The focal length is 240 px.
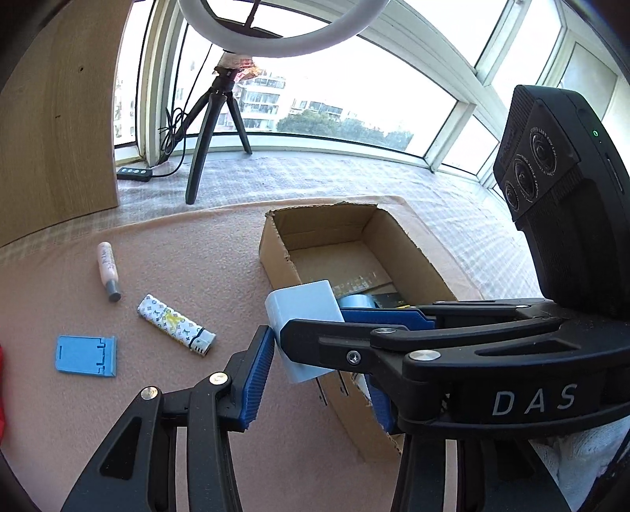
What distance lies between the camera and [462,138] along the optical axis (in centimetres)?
82.4

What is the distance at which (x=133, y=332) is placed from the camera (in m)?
0.17

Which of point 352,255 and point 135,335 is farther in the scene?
point 352,255

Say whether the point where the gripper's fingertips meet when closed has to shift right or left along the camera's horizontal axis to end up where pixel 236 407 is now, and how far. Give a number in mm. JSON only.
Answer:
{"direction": "left", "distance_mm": 26}

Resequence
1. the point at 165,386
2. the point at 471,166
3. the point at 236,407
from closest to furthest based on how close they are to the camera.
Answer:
1. the point at 236,407
2. the point at 165,386
3. the point at 471,166

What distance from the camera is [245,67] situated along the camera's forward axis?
23.2 centimetres

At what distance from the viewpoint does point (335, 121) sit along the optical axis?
53.4 centimetres

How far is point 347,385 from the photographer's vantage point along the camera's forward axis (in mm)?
161

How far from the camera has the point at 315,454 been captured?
6.43 inches

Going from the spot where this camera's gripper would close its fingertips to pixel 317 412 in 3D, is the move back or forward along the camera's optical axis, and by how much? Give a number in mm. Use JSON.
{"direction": "forward", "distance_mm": 59}

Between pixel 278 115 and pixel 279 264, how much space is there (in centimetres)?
40.9

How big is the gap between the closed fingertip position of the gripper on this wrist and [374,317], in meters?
0.03

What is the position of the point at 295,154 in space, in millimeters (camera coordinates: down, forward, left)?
(-250, 491, 47)

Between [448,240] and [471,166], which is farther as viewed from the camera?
[471,166]

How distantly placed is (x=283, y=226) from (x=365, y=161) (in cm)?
46.1

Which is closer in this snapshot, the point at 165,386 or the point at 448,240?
the point at 165,386

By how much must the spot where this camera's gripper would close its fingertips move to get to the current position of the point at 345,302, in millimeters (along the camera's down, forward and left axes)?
(0, 114, -30)

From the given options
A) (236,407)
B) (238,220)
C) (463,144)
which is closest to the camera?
(236,407)

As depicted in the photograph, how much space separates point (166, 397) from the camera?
0.217 ft

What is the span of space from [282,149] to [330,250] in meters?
0.30

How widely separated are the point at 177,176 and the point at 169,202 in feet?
0.23

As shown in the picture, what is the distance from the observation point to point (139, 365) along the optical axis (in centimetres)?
15.8

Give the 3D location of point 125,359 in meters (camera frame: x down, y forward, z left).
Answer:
(0.081, 0.155, 0.170)

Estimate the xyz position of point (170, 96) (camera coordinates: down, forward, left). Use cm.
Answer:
(-27.5, 26.0, 23.3)

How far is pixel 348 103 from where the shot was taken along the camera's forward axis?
50.4 cm

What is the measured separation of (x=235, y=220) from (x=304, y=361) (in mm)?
253

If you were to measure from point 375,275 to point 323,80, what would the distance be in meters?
0.45
